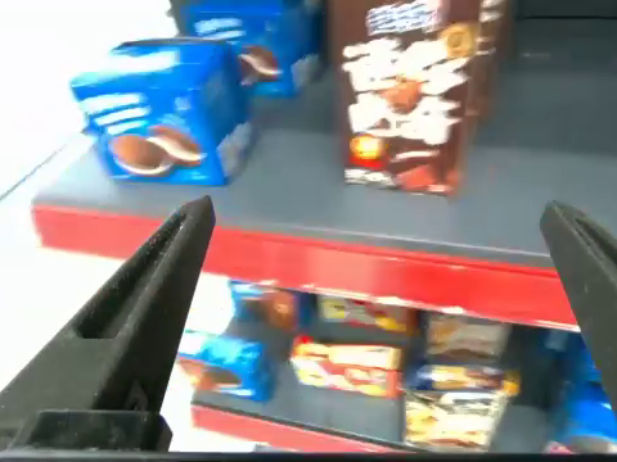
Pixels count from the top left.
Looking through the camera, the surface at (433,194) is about 0.31 metres away.
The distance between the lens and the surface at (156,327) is 0.09 metres.
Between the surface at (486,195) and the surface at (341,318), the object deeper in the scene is the surface at (341,318).
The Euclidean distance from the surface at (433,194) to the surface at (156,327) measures 0.26 metres.
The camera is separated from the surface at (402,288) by 0.29 metres.
